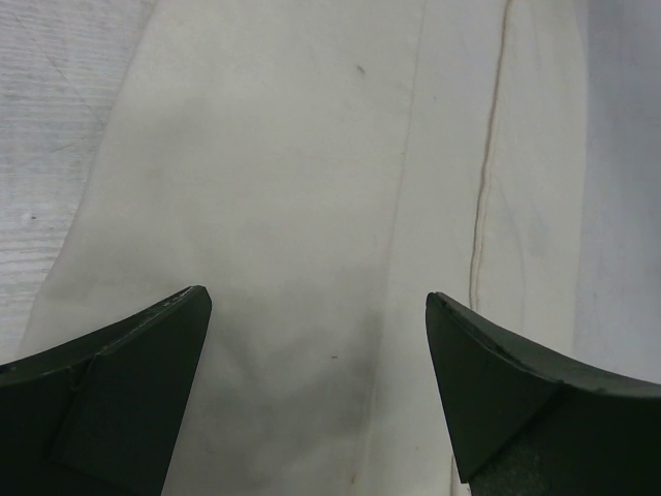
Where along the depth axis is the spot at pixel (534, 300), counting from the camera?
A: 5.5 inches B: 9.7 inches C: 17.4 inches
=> B
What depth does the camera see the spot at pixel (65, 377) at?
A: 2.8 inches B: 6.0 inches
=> A
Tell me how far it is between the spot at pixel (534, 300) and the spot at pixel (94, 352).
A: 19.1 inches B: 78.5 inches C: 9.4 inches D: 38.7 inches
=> C
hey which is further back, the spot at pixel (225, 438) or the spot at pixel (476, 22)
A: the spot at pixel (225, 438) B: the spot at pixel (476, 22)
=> B
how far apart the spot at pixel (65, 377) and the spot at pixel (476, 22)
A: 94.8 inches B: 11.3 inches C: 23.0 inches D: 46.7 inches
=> B
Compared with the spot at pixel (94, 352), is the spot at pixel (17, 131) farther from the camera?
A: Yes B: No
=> A
